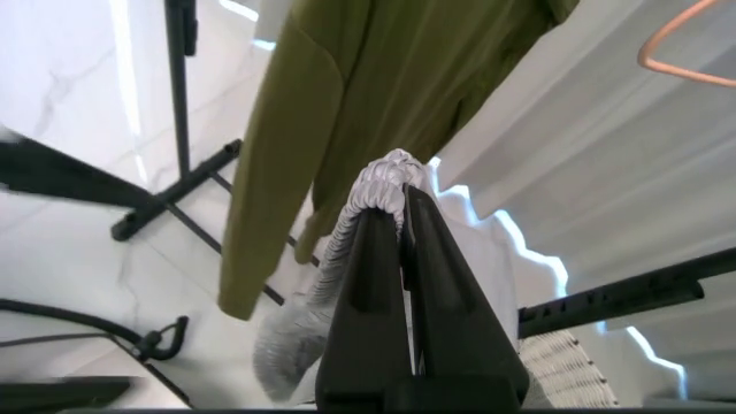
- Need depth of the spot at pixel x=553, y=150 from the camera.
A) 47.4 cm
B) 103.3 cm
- B)
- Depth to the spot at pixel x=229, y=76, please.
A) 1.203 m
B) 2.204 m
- A)
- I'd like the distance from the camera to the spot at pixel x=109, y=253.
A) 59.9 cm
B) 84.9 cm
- B)
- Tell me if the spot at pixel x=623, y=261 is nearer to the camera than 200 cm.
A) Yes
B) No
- A)
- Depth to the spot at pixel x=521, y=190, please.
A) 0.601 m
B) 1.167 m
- B)
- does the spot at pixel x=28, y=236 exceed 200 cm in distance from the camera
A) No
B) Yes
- A)
